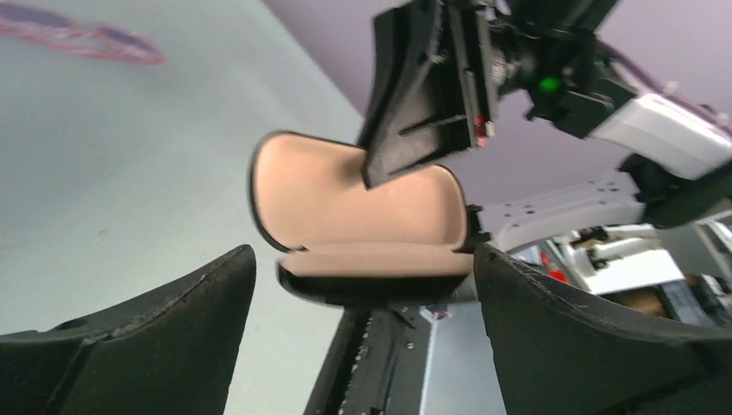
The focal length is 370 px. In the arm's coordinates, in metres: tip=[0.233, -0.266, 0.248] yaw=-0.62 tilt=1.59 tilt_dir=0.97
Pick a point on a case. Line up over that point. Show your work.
Case: at (397, 255)
Where the gripper would land: (341, 266)
Offset right in the picture: about 0.025 m
Offset up in the picture: about 0.012 m
Picture right, in the arm's axes = (cos(yaw), sin(yaw)) = (cos(-0.62), sin(-0.62)) = (0.814, -0.581)
Picture up, in the arm's axes = (-sin(yaw), cos(yaw)) = (0.581, 0.814)
Move = offset right * picture right + offset up * picture up = 0.025 * (0.814, -0.581) + 0.012 * (0.581, 0.814) = (0.027, -0.005) m
New position = tip + move = (0.233, -0.266) + (0.027, -0.005) = (0.260, -0.271) m
Distance to move = sqrt(0.027^2 + (-0.005)^2) = 0.027 m
Lined up already (within 0.02 m)? 0.027 >= 0.02, so no
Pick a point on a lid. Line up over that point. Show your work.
Lid: at (316, 207)
Where the gripper would land: (341, 266)
Offset right in the picture: about -0.006 m
Offset up in the picture: about 0.039 m
Picture right, in the arm's axes = (cos(yaw), sin(yaw)) = (cos(-0.62), sin(-0.62)) = (0.814, -0.581)
Picture up, in the arm's axes = (-sin(yaw), cos(yaw)) = (0.581, 0.814)
Move = offset right * picture right + offset up * picture up = -0.006 * (0.814, -0.581) + 0.039 * (0.581, 0.814) = (0.018, 0.035) m
New position = tip + move = (0.233, -0.266) + (0.018, 0.035) = (0.251, -0.231) m
Distance to move = sqrt(0.018^2 + 0.035^2) = 0.039 m
Lined up already (within 0.02 m)? 0.039 >= 0.02, so no
